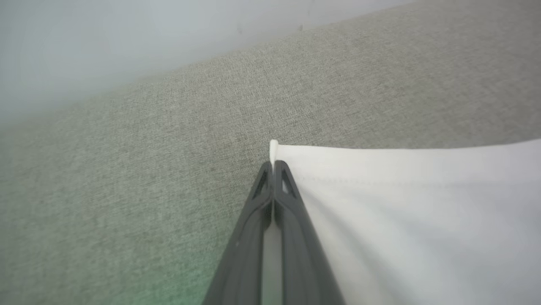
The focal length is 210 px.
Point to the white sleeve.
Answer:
[401, 203]

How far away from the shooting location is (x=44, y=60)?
8.09 inches

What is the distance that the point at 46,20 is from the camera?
18.3 cm

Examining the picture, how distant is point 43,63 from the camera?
0.207 meters
